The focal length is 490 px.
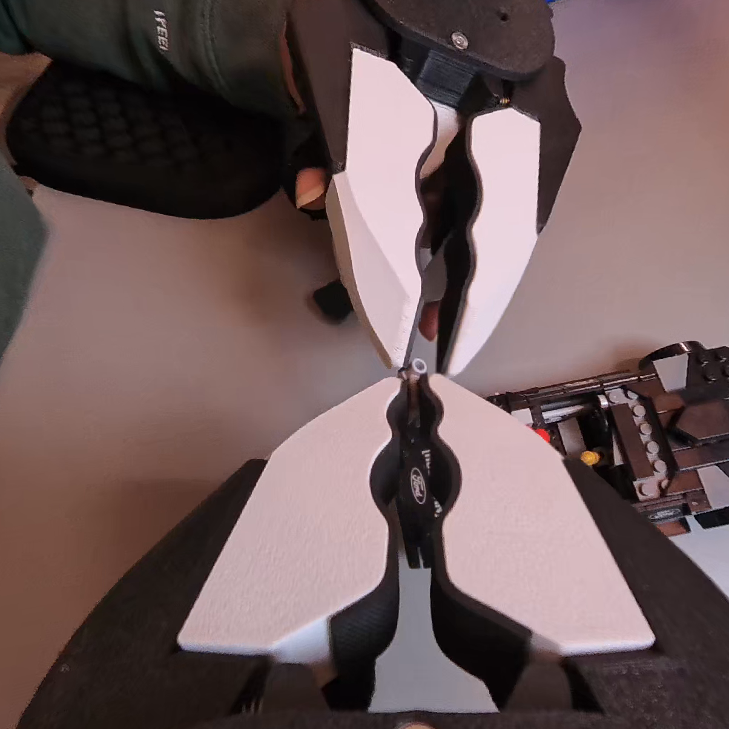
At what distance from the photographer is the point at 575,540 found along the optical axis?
0.072 meters

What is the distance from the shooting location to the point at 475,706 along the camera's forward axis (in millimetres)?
175

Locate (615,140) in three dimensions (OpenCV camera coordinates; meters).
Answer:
(0.149, -0.128, 0.283)

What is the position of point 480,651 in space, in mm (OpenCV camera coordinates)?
(17, 42, 65)

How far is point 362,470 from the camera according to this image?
0.092 meters

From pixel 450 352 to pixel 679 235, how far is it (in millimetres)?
189

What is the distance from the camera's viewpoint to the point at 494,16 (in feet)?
0.556

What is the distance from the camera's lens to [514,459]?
92mm

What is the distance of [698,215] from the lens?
9.93 inches

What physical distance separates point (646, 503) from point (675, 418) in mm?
36

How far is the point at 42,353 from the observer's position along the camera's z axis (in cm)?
28.6

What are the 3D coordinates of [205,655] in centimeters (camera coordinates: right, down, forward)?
(-2.0, 3.8, 6.2)

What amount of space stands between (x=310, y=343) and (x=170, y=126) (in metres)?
0.161

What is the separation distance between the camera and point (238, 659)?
6.1 cm

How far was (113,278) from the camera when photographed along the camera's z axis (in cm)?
30.0
